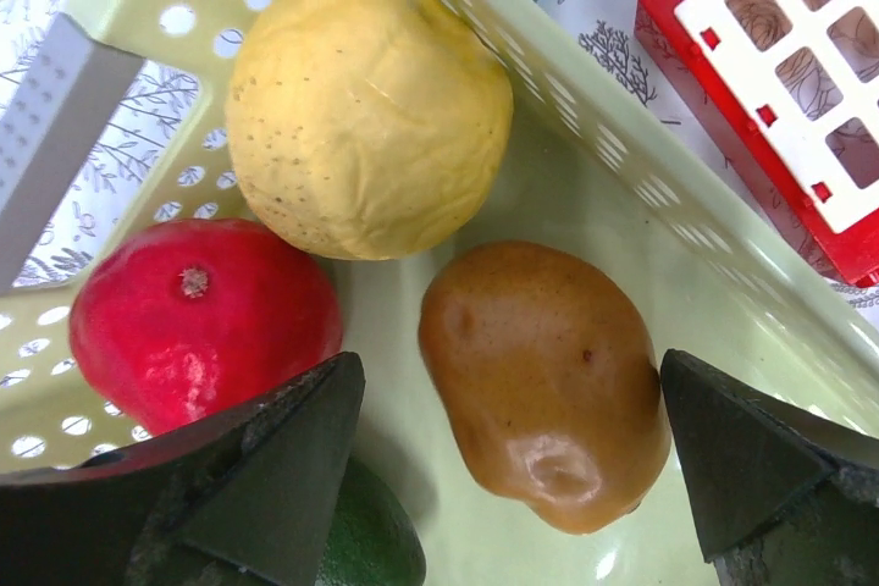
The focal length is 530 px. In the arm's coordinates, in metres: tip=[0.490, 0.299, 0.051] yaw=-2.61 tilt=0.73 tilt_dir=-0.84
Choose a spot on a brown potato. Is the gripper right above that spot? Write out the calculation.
Brown potato: at (548, 404)
Going straight down, the gripper lands at: (511, 363)
Gap right in the image ~ 0.013 m
Gap up in the image ~ -0.006 m
Image right, in the arm's axes = (cos(yaw), sin(yaw)) = (cos(-2.61), sin(-2.61)) = (-0.862, -0.507)
Image up, in the arm's axes = (-sin(yaw), cos(yaw)) = (0.507, -0.862)
Move = gap right * image right + gap up * image up = 0.013 * (-0.862, -0.507) + (-0.006) * (0.507, -0.862) = (-0.014, -0.001) m
Target = tip + move = (0.490, 0.299) + (-0.014, -0.001) = (0.476, 0.298) m
Length of the move = sqrt((-0.014)**2 + (-0.001)**2) = 0.014 m
Lined up (within 0.02 m)? 0.014 < 0.02, so yes
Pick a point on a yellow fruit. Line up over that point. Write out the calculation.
Yellow fruit: at (365, 122)
Going straight down, the gripper lands at: (511, 363)
Gap right in the image ~ -0.025 m
Gap up in the image ~ 0.061 m
Image right, in the arm's axes = (cos(yaw), sin(yaw)) = (cos(-2.61), sin(-2.61)) = (-0.862, -0.507)
Image up, in the arm's axes = (-sin(yaw), cos(yaw)) = (0.507, -0.862)
Move = gap right * image right + gap up * image up = -0.025 * (-0.862, -0.507) + 0.061 * (0.507, -0.862) = (0.052, -0.040) m
Target = tip + move = (0.490, 0.299) + (0.052, -0.040) = (0.542, 0.259) m
Length of the move = sqrt(0.052**2 + (-0.040)**2) = 0.066 m
Lined up already (within 0.02 m)? 0.066 >= 0.02, so no
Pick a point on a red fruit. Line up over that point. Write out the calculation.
Red fruit: at (199, 318)
Going straight down, the gripper lands at: (511, 363)
Gap right in the image ~ -0.077 m
Gap up in the image ~ 0.016 m
Image right, in the arm's axes = (cos(yaw), sin(yaw)) = (cos(-2.61), sin(-2.61)) = (-0.862, -0.507)
Image up, in the arm's axes = (-sin(yaw), cos(yaw)) = (0.507, -0.862)
Move = gap right * image right + gap up * image up = -0.077 * (-0.862, -0.507) + 0.016 * (0.507, -0.862) = (0.074, 0.025) m
Target = tip + move = (0.490, 0.299) + (0.074, 0.025) = (0.564, 0.324) m
Length of the move = sqrt(0.074**2 + 0.025**2) = 0.078 m
Lined up already (within 0.02 m)? 0.078 >= 0.02, so no
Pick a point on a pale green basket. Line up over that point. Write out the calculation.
Pale green basket: at (724, 305)
Going straight down, the gripper lands at: (511, 363)
Gap right in the image ~ 0.064 m
Gap up in the image ~ 0.011 m
Image right, in the arm's axes = (cos(yaw), sin(yaw)) = (cos(-2.61), sin(-2.61)) = (-0.862, -0.507)
Image up, in the arm's axes = (-sin(yaw), cos(yaw)) = (0.507, -0.862)
Move = gap right * image right + gap up * image up = 0.064 * (-0.862, -0.507) + 0.011 * (0.507, -0.862) = (-0.050, -0.042) m
Target = tip + move = (0.490, 0.299) + (-0.050, -0.042) = (0.440, 0.257) m
Length of the move = sqrt((-0.050)**2 + (-0.042)**2) = 0.065 m
Lined up already (within 0.02 m)? 0.065 >= 0.02, so no
